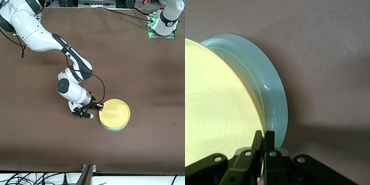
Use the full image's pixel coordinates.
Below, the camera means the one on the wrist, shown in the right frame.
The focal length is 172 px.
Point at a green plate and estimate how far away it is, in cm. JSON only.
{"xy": [267, 92], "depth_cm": 20.0}
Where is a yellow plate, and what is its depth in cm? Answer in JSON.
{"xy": [192, 109], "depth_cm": 21.4}
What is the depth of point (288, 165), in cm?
11.1
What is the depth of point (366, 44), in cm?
14.7
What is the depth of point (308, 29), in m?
0.171
